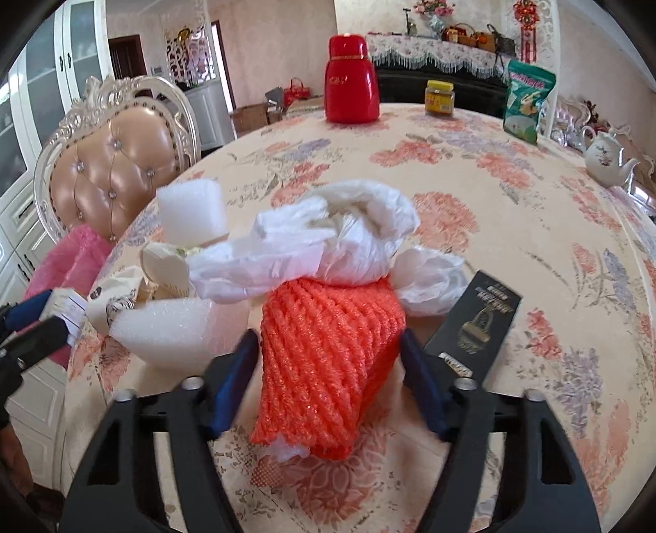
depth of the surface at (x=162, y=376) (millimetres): 152
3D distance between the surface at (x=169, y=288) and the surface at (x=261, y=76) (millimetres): 4191
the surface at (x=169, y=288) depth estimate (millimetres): 195
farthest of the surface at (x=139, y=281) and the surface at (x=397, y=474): surface at (x=139, y=281)
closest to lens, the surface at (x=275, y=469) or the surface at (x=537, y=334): surface at (x=275, y=469)
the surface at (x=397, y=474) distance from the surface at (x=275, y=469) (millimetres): 70
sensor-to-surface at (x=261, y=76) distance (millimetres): 2958
